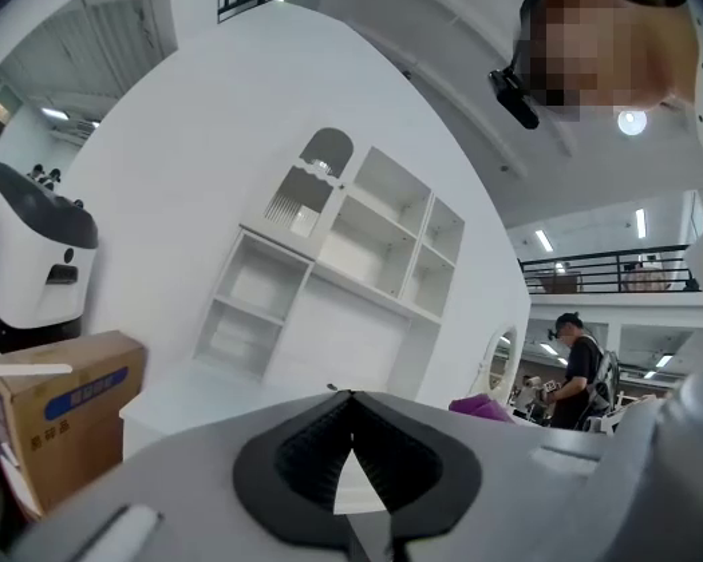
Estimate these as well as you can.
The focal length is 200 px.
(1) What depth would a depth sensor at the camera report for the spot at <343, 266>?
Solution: 40.1 inches.
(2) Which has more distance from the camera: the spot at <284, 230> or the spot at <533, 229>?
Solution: The spot at <533, 229>.
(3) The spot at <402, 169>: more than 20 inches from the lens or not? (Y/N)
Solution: Y.
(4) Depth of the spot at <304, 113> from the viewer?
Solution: 39.5 inches.
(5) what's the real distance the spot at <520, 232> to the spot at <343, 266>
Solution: 233.1 inches.
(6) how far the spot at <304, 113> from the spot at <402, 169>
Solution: 27.4 inches.
